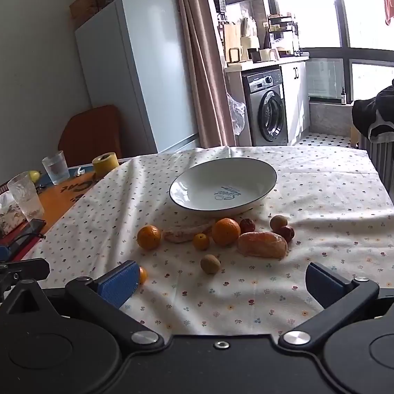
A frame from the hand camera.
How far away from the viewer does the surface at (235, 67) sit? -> 159.6 centimeters.
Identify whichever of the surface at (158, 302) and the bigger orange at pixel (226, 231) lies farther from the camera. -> The bigger orange at pixel (226, 231).
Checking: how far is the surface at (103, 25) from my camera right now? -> 104.6 centimeters.
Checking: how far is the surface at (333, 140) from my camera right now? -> 240.7 centimeters.
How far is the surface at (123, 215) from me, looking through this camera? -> 50.2 centimeters.
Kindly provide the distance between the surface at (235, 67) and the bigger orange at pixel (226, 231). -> 156.1 centimeters.
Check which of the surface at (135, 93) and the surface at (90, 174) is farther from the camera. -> The surface at (135, 93).
